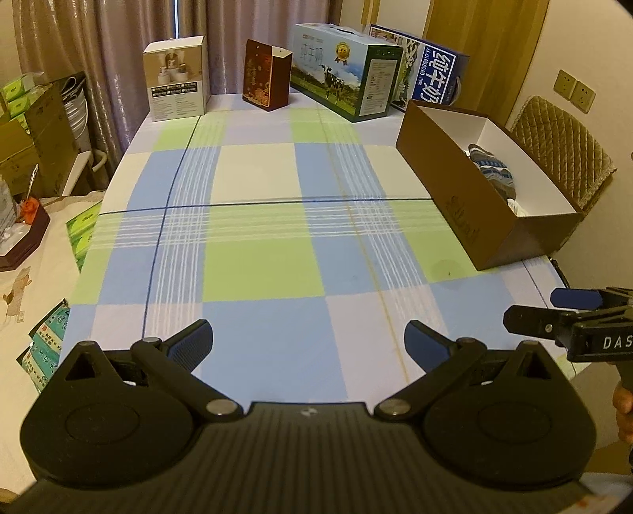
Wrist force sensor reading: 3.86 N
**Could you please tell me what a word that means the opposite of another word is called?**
A word that means the opposite of another is called an antonym.

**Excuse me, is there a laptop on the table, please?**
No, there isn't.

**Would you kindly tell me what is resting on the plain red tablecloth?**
The tablecloth is actually checked in blue, green and white.

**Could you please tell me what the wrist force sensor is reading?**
The wrist force sensor is reading 3.86 N.

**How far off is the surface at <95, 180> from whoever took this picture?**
Close to 1213mm.

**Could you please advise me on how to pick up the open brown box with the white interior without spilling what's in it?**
Keep it level and support its base.

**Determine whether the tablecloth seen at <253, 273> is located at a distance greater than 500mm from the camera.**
No

